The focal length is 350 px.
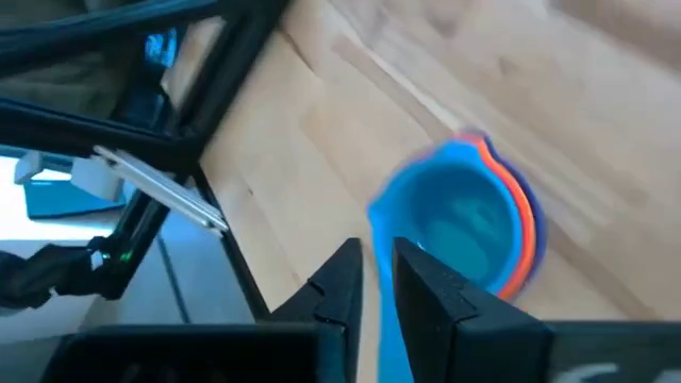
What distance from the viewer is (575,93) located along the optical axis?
191 mm

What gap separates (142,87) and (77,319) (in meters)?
2.941

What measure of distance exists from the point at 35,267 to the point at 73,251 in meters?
0.050

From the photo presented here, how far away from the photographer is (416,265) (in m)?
0.084

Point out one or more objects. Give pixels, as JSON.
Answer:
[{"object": "teal handle", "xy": [386, 323]}]

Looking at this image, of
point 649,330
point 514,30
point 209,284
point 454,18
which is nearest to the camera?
point 649,330

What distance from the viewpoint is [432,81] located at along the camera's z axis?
0.246 meters

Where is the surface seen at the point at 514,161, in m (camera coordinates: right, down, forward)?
(0.101, -0.019, 0.207)

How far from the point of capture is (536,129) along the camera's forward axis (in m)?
0.201

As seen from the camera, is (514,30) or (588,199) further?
(514,30)

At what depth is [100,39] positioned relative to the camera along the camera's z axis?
288 millimetres

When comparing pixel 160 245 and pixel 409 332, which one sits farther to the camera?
pixel 160 245

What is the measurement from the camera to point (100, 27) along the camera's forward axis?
28.6 cm

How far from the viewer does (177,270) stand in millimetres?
2078

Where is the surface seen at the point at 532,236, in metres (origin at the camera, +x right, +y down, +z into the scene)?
(0.079, 0.019, 0.146)

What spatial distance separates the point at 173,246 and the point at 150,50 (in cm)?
143.8

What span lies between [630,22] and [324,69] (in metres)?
0.219

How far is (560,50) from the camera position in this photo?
19.8cm
